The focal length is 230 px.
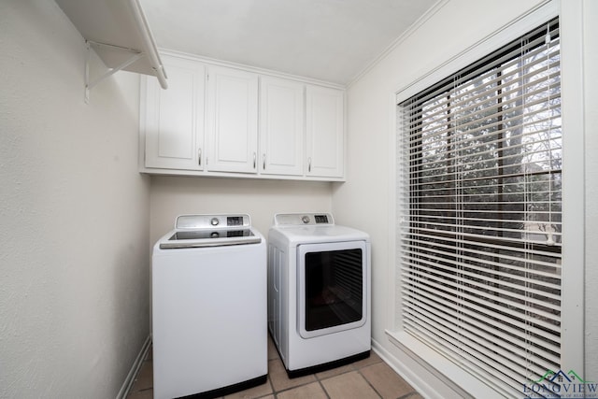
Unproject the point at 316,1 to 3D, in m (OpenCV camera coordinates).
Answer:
(0.10, -1.19, 1.36)

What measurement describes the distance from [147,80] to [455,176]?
2.29m

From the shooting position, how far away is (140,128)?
68.7 inches

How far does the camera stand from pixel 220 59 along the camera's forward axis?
6.31 feet

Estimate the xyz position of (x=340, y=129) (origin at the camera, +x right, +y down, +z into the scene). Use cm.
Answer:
(43, -72, 234)

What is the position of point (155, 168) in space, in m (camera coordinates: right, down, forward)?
(-1.13, -0.24, 1.78)

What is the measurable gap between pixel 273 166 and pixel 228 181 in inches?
20.3

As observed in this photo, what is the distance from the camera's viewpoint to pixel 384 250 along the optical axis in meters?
1.80

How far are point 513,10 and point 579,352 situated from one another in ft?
4.73

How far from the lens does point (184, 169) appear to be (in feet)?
6.11

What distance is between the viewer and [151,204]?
208cm

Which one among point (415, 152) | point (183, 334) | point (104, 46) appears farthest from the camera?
point (415, 152)

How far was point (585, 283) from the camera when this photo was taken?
831 millimetres

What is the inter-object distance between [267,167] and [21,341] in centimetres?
167

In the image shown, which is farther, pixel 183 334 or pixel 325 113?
pixel 325 113

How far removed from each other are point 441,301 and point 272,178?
157cm

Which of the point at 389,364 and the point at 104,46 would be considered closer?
the point at 104,46

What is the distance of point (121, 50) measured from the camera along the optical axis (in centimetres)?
108

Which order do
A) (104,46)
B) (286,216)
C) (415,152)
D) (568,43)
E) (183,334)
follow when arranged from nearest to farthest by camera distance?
1. (568,43)
2. (104,46)
3. (183,334)
4. (415,152)
5. (286,216)

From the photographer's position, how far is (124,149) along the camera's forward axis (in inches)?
58.2

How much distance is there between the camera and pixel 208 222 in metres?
1.89

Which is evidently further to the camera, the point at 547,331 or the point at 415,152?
the point at 415,152

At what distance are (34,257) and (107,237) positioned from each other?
56cm
